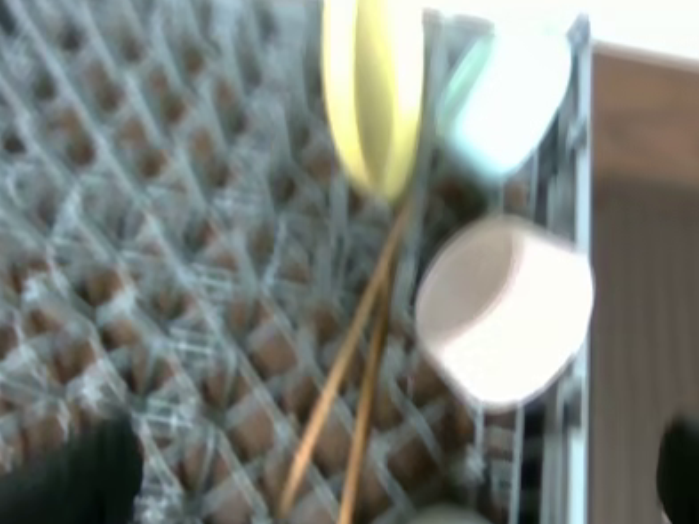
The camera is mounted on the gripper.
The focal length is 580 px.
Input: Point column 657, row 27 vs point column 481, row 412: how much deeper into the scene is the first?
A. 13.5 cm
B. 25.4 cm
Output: A
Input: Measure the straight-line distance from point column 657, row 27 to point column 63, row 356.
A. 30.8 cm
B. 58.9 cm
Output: B
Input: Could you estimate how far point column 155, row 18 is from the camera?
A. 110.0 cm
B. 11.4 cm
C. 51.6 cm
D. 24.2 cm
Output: C
